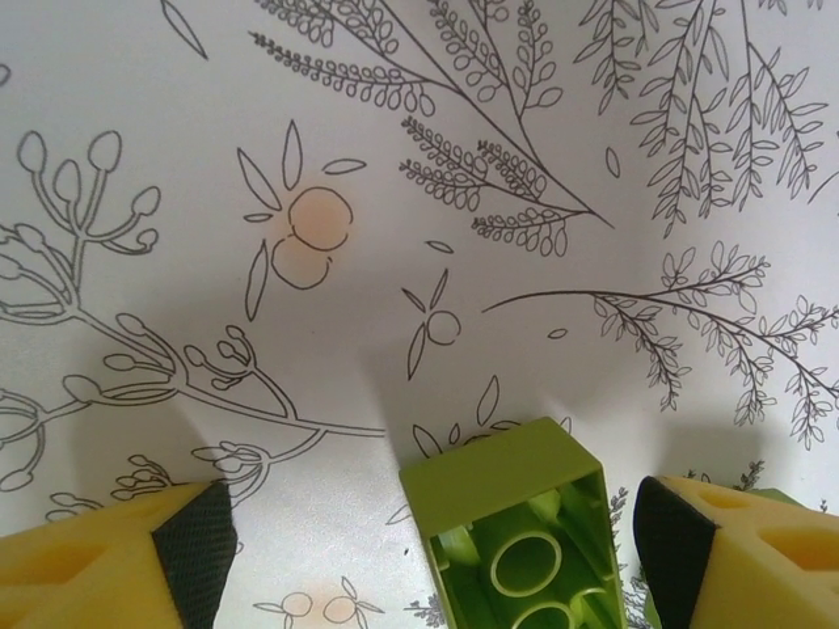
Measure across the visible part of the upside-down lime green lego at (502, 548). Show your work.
True size ≈ 3.1 cm
Edge pixels: (431, 572), (608, 515)
Size in pixels = sqrt((608 - 431)^2 + (572 - 515)^2) = 186 px
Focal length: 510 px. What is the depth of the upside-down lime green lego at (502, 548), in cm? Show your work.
Depth = focal length * true size / size in pixels = 510 * 3.1 / 186 = 8.5 cm
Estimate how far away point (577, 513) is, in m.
0.10
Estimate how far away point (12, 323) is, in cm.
7.8
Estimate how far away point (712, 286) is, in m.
0.11
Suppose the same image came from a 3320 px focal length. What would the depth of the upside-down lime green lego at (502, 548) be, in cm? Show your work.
Depth = focal length * true size / size in pixels = 3320 * 3.1 / 186 = 55.3 cm
